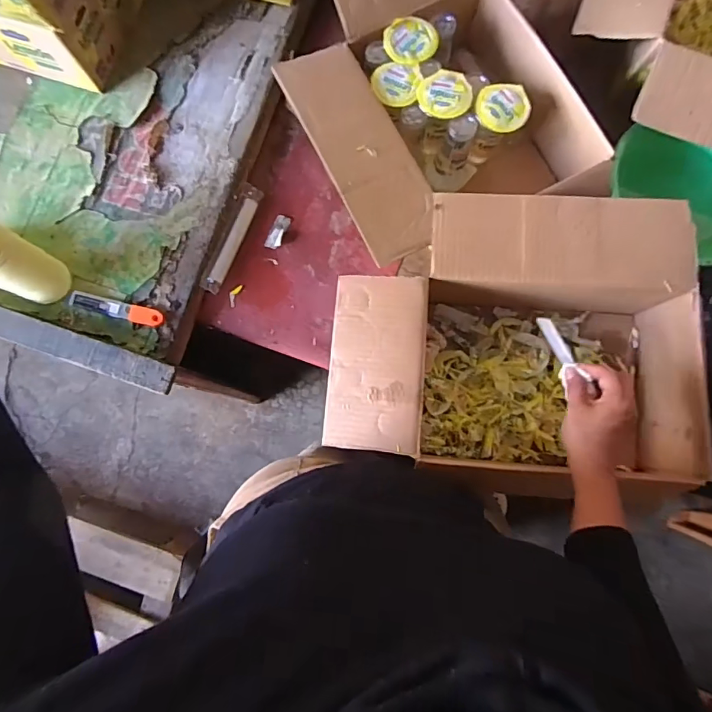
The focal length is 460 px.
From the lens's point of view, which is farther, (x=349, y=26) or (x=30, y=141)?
(x=30, y=141)

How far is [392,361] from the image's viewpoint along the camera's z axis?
1.952ft

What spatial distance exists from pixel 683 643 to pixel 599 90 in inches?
55.92

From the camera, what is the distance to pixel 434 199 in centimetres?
62.2

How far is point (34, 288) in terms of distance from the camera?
24.21 inches

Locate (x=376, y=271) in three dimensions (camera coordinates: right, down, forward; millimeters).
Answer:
(32, -138, 751)

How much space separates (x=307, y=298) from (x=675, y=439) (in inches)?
21.29

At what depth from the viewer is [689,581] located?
134.2 cm

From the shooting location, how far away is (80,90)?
73.2cm

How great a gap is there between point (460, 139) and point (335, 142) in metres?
0.183

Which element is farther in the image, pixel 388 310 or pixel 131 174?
pixel 131 174

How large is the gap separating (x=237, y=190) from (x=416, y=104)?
0.991ft

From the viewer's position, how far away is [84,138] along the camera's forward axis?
2.369 ft

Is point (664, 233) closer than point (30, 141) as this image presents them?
Yes

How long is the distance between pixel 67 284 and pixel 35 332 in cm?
8.7

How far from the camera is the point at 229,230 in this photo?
73.1cm

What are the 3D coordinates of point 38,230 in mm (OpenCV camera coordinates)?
(-510, -202, 698)

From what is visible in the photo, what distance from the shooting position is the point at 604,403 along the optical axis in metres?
0.524

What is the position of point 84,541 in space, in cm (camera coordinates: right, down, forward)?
(-73.1, 49.6, 119.8)

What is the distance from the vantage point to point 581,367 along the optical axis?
563 millimetres

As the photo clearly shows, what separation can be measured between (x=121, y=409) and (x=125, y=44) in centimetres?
96.7

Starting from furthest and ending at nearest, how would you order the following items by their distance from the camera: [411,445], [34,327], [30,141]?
1. [30,141]
2. [34,327]
3. [411,445]

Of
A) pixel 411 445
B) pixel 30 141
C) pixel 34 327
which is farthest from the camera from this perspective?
pixel 30 141
